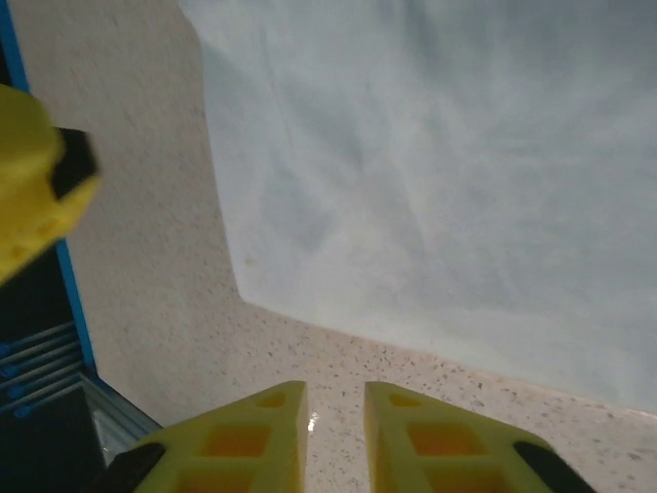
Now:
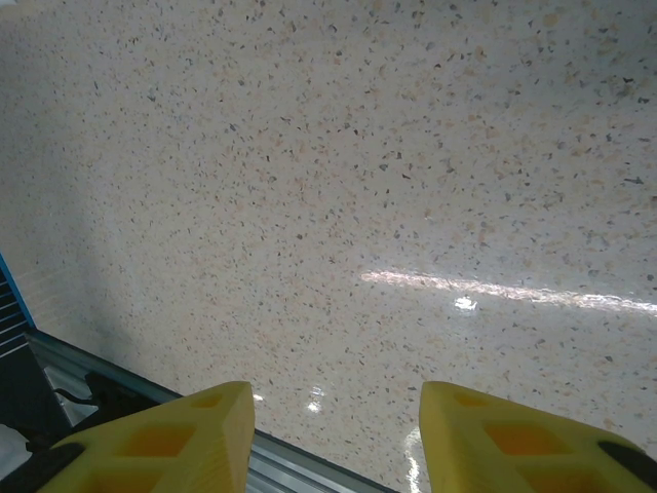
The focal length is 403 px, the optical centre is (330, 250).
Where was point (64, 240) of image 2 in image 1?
[168, 328]
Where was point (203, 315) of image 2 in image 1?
[328, 463]
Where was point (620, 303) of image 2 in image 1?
out of view
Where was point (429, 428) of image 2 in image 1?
on the gripper
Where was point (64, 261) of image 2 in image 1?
[160, 343]
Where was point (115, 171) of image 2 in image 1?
[266, 308]
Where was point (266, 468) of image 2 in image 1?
out of view
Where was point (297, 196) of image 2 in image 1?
hidden
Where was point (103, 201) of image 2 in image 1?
[237, 323]
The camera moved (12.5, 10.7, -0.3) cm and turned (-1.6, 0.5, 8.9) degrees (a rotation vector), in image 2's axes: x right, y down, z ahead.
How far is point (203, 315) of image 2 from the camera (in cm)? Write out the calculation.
In image 1: (328, 463)
Lens distortion: small
Corrected for the turn = (328, 463) rotated by (1.6, -0.5, -8.9) degrees = (356, 447)
Shift in x = 356 - 203 = 153 px
Pixels from centre = 356 - 330 = 26 px
Depth = (focal length · move right - pixels from centre · move ahead) / shift = (403 · 12.5 - 26 · (-0.3)) / 153 = (5037.5 - (-7.8)) / 153 = 5045.3 / 153 = 33.0 cm
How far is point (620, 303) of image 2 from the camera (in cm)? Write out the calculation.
In image 1: out of view, so can't triangulate
Depth by eye ≈ 15.6 cm
